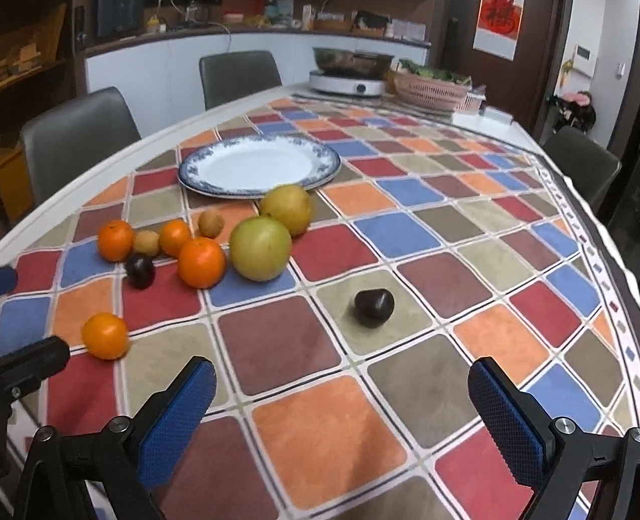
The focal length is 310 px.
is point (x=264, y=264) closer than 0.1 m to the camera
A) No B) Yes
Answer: A
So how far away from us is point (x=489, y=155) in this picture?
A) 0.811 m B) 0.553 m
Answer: B
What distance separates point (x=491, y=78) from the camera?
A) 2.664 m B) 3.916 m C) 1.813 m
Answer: C
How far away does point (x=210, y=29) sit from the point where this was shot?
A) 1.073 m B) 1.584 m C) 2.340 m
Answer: A
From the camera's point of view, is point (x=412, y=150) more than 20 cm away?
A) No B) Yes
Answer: B
